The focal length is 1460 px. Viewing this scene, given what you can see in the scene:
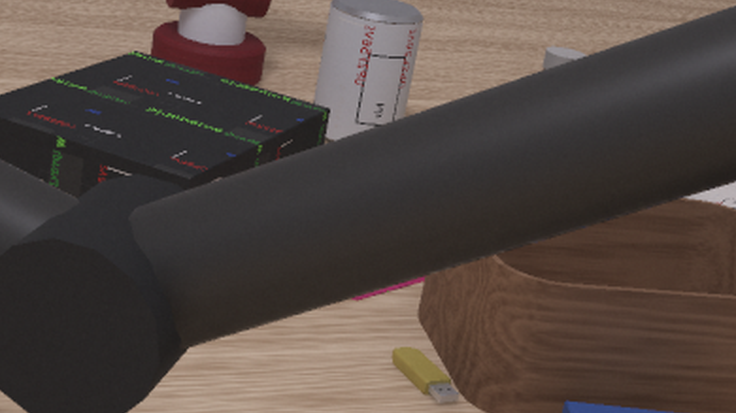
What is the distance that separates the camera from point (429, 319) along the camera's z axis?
0.855 m

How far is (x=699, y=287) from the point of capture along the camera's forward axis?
3.074 ft

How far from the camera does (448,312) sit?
0.824 m

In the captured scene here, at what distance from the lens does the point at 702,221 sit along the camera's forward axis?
923 millimetres

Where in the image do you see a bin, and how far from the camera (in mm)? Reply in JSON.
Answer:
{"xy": [621, 332], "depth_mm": 766}

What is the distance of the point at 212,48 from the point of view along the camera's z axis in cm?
122.7

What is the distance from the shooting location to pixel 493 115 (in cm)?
48.9

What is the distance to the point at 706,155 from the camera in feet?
1.550

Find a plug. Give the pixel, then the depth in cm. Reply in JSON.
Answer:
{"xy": [423, 374], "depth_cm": 78.7}

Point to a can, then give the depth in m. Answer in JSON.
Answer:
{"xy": [367, 63], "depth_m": 1.126}
